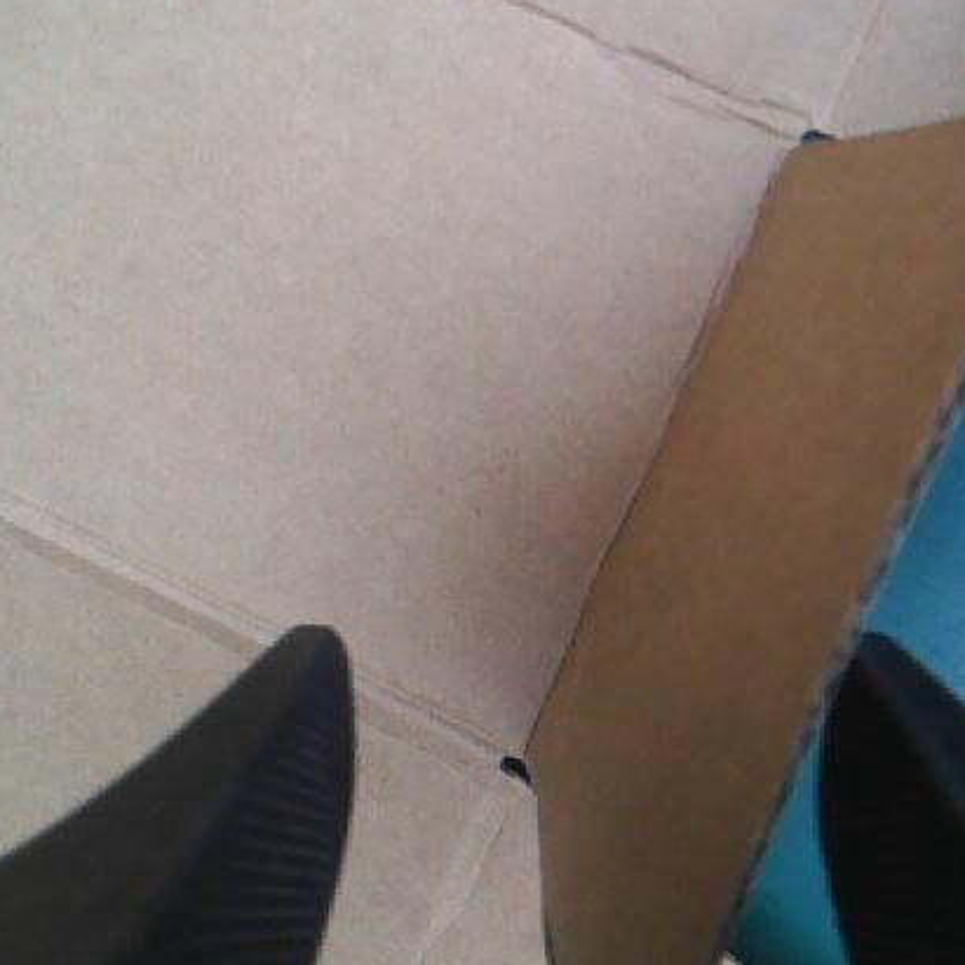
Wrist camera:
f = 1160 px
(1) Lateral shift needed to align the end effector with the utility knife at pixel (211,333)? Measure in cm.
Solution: Not in view
